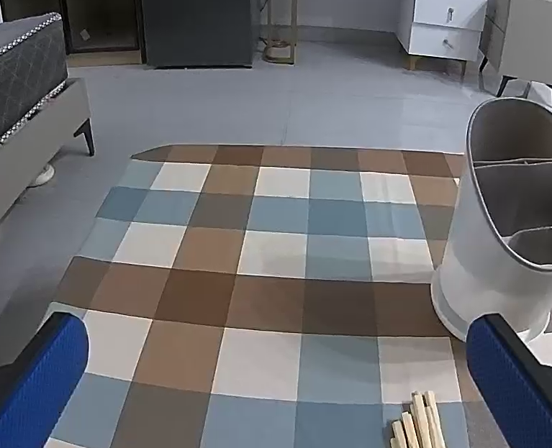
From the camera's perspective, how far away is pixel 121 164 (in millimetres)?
1240

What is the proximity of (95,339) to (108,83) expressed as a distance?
166.9 centimetres

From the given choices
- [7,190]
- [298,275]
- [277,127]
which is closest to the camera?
[298,275]

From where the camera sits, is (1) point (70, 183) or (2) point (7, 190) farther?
(1) point (70, 183)

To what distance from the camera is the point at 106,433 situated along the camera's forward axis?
278 millimetres

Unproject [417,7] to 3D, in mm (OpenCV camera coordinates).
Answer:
(617, -926, 1686)

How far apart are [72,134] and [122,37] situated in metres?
1.014

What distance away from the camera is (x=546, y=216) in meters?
0.319

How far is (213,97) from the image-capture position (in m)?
1.617

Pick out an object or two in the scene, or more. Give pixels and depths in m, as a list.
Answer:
- checked tablecloth (263,388): 0.317 m

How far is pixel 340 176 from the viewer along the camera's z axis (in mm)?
548

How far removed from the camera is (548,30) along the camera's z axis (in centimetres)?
147.2

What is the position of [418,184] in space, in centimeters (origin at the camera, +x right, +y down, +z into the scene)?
(17.9, -4.8, 53.6)

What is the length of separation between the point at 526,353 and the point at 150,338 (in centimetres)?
31.6

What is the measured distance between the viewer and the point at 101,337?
0.347 m

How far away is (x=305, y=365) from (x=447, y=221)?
0.248 m

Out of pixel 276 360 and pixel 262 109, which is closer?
pixel 276 360

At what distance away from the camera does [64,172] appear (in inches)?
46.89
